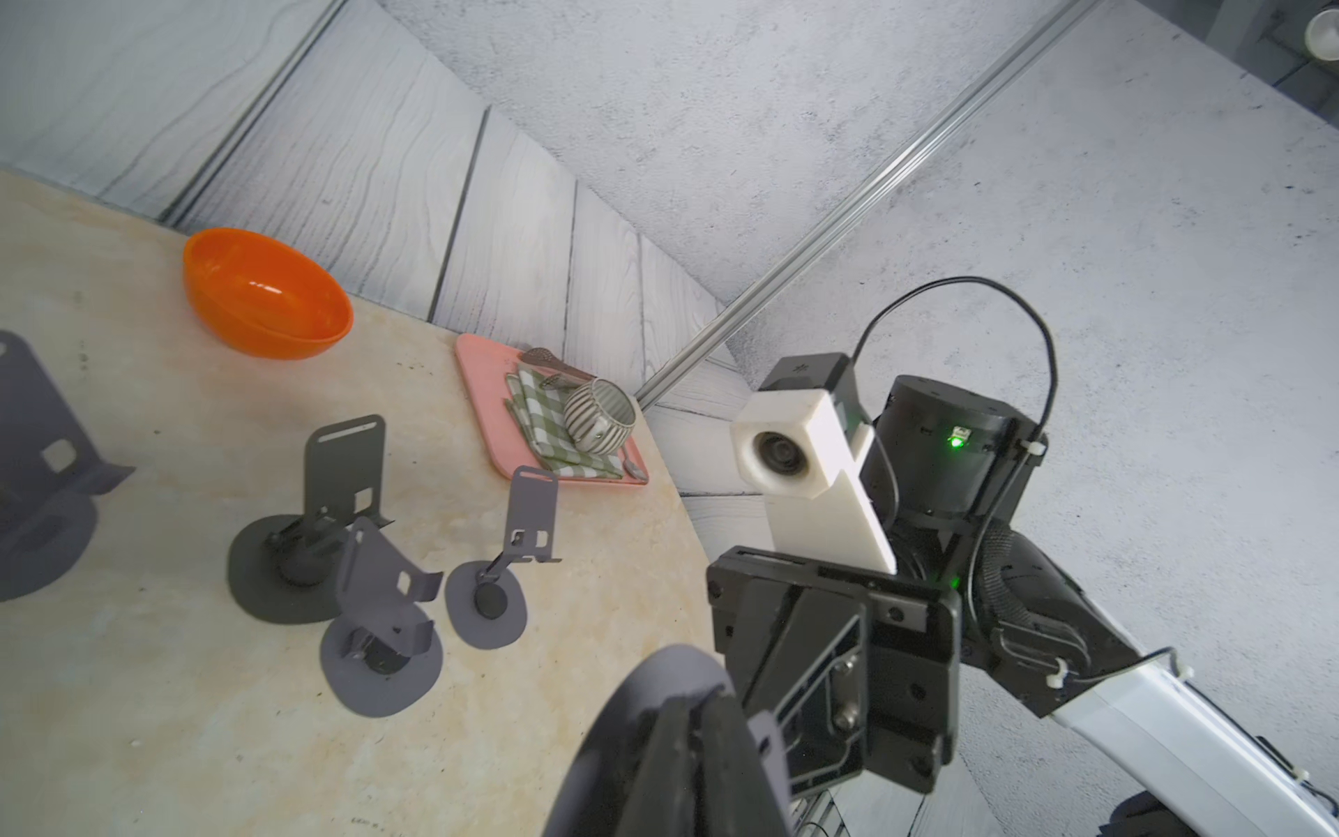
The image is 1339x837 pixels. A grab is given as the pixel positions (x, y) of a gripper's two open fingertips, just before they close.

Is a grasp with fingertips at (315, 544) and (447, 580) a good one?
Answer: Yes

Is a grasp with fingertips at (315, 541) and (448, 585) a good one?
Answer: Yes

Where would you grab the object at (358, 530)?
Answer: [[351, 668], [405, 545]]

